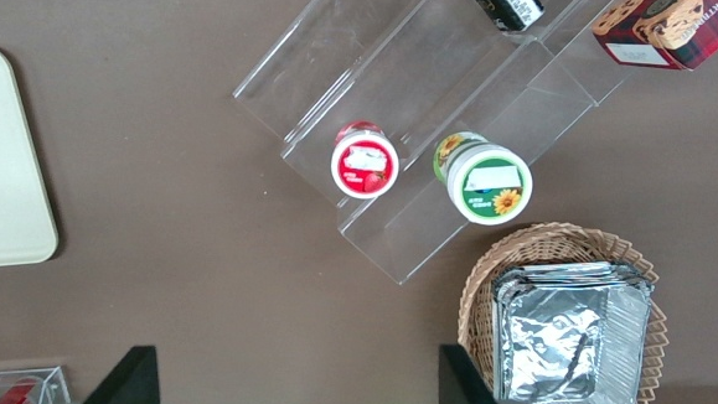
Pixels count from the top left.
If I want the jaws centered on the green gum at pixel column 487, row 180 vertically in the wrist view, how far up or down do I go?
About 3.4 cm up.
How far apart are the fingertips and the similar red-and-white bottle at pixel column 362, row 162?
I estimate 24.1 cm.
Report the distance the green gum at pixel column 487, row 180 lies ahead of the fingertips along the gripper's heading.
Roughly 17.3 cm.
In this wrist-cam shot, is the green gum at pixel column 487, row 180 on the left or the right side of the fingers?
Right, judging by the image.
